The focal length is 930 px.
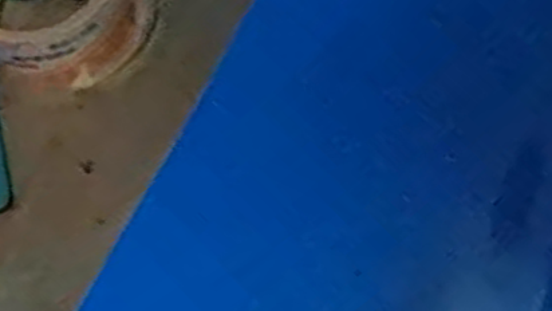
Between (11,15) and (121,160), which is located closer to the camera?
(121,160)

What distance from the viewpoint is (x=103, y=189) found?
431mm

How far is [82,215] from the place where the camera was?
42.4 cm

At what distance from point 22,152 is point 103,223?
0.178 ft

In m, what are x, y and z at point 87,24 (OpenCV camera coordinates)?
(-0.083, -0.058, 0.417)

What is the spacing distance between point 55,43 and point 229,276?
14.0 cm

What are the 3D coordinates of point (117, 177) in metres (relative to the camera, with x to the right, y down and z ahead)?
(-0.072, 0.010, 0.432)

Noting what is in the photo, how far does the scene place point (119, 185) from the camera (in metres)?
0.430

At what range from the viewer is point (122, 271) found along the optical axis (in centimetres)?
42.1

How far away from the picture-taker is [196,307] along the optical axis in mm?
452

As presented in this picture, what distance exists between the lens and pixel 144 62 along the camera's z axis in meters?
0.457

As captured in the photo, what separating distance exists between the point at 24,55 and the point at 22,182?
5.8cm

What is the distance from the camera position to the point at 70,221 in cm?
42.3

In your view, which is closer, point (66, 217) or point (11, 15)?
point (66, 217)

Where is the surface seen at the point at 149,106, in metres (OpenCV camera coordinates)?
(-0.060, -0.023, 0.448)

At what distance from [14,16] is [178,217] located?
0.453 feet

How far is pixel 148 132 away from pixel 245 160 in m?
0.055

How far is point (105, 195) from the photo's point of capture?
42.9cm

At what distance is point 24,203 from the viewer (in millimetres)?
429

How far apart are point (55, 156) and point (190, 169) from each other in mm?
62
